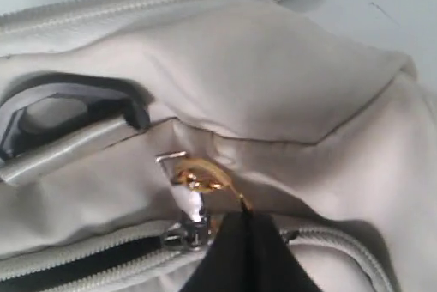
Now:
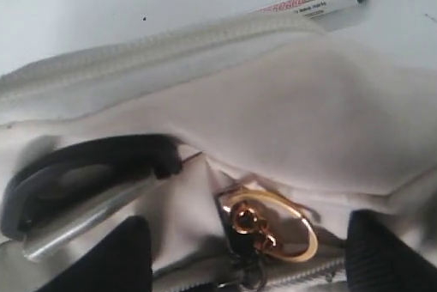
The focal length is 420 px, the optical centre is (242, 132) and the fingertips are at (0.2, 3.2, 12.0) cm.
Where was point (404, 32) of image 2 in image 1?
[353, 17]
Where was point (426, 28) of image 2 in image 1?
[372, 16]
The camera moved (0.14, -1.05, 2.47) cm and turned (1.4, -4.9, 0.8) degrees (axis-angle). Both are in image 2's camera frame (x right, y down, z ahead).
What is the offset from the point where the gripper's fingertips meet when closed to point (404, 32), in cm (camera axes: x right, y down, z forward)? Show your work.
Match in image 1: (353, 17)
Lens distortion: small, but the point shifts too little to triangulate reliably
Estimated depth ≈ 24.3 cm
Right of the camera = (x - centre x) * depth / focal length = (404 - 242) * 24.3 / 420 = 9.4 cm
Down from the camera = (y - centre y) * depth / focal length = (32 - 132) * 24.3 / 420 = -5.8 cm
Offset = (right, down, depth) - fingertips = (9.4, -5.8, 24.3) - (0.2, 3.2, 12.0) = (9.2, -9.0, 12.3) cm
Between the fingers? no
